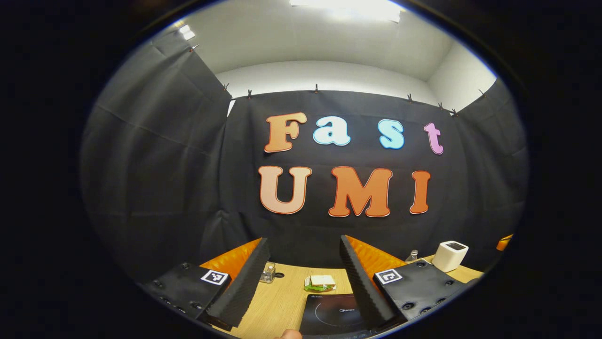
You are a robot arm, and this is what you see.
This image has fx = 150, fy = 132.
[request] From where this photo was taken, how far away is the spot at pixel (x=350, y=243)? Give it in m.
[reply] 0.120m
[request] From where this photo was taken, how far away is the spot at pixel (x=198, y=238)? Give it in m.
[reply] 0.579m
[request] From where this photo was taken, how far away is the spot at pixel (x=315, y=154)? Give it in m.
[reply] 0.836m
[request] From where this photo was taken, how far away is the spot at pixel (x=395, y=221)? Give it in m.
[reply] 0.689m
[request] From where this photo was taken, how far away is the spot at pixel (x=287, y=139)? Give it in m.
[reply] 0.888m
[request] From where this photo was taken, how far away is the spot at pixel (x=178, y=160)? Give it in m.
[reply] 0.548m
